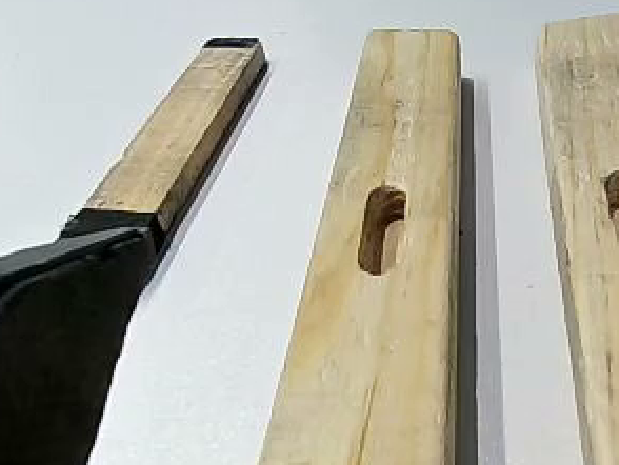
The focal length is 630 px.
The range from the camera to the spot at pixel x=310, y=95 is 252mm.
The range from the camera to the spot at pixel x=45, y=209 is 229mm.
The range from the camera to the spot at pixel x=546, y=200 is 185mm.
The range from the camera to the spot at pixel x=506, y=118 is 218mm.
The range from the camera to the spot at pixel x=297, y=381 is 129mm.
